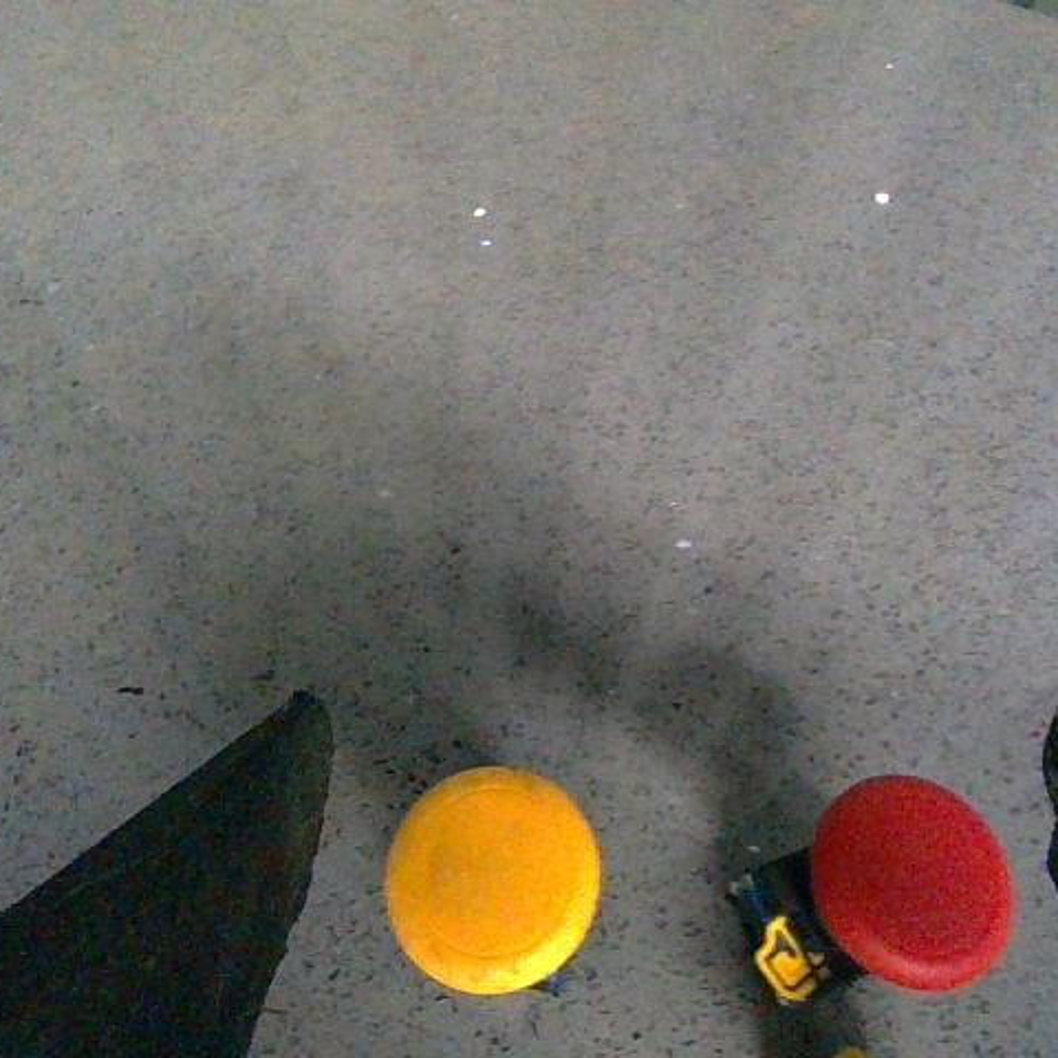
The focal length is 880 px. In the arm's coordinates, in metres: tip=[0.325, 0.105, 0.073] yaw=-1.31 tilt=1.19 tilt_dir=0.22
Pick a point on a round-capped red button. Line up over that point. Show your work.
Round-capped red button: pixel (911, 880)
Where the gripper would land: (603, 887)
Offset right in the picture ≈ 0.056 m
Offset up in the picture ≈ 0.003 m
Picture right, in the arm's axes = (cos(yaw), sin(yaw)) = (cos(-1.31), sin(-1.31)) = (0.258, -0.966)
Picture up, in the arm's axes = (-sin(yaw), cos(yaw)) = (0.966, 0.258)
Move = offset right × picture right + offset up × picture up = 0.056 × (0.258, -0.966) + 0.003 × (0.966, 0.258) = (0.017, -0.053) m
Goal = tip + move = (0.325, 0.105) + (0.017, -0.053) = (0.342, 0.052) m
Distance to move = √(0.017² + (-0.053)²) = 0.056 m
Already lined up (within 0.02 m)? 0.056 ≥ 0.02, so no
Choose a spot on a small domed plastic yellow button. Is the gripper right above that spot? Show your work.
Small domed plastic yellow button: pixel (494, 880)
Where the gripper would land: (603, 887)
Offset right in the picture ≈ -0.019 m
Offset up in the picture ≈ -0.001 m
Picture right, in the arm's axes = (cos(yaw), sin(yaw)) = (cos(-1.31), sin(-1.31)) = (0.258, -0.966)
Picture up, in the arm's axes = (-sin(yaw), cos(yaw)) = (0.966, 0.258)
Move = offset right × picture right + offset up × picture up = -0.019 × (0.258, -0.966) + (-0.001) × (0.966, 0.258) = (-0.006, 0.018) m
Goal = tip + move = (0.325, 0.105) + (-0.006, 0.018) = (0.319, 0.123) m
Distance to move = √((-0.006)² + 0.018²) = 0.019 m
Lined up (within 0.02 m)? 0.019 < 0.02, so yes
